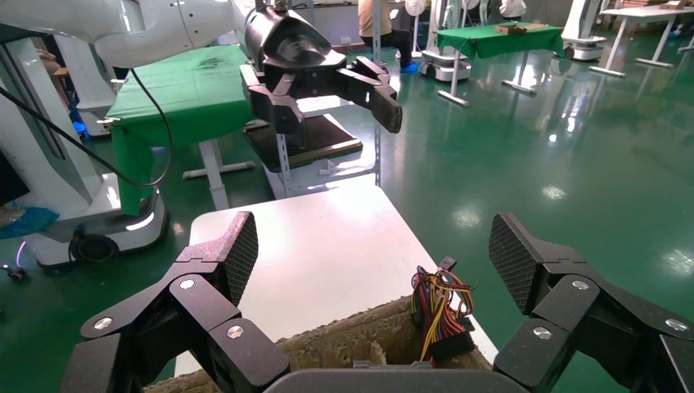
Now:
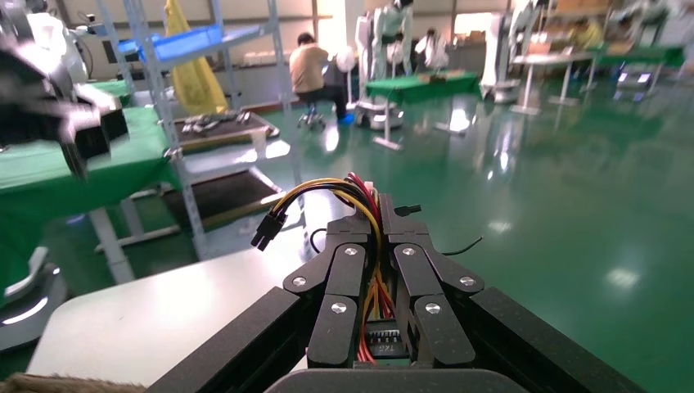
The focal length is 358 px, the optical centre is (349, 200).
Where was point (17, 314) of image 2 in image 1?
[135, 223]
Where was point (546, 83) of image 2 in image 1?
[636, 40]
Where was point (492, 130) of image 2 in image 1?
[564, 90]
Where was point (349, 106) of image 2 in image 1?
[414, 54]
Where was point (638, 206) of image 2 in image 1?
out of view
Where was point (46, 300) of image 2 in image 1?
[153, 214]
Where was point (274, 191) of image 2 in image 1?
[349, 136]
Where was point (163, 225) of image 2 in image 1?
[238, 160]
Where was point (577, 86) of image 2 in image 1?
[675, 45]
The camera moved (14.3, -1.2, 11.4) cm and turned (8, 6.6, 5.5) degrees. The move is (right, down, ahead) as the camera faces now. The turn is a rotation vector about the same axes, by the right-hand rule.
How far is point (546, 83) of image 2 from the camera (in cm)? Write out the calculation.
In image 1: (636, 40)
Lens distortion: small
Corrected for the turn = (636, 40) rotated by (-8, -6.6, -5.5) degrees = (550, 85)
Parallax in x = 550 - 546 = 4 px, too small to triangulate
Depth by eye ≈ 619.3 cm
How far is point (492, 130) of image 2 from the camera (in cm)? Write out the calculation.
In image 1: (564, 90)
Lens distortion: small
Corrected for the turn = (564, 90) rotated by (-8, -6.6, -5.5) degrees = (497, 131)
Parallax in x = 497 - 492 = 5 px, too small to triangulate
Depth by eye ≈ 419.3 cm
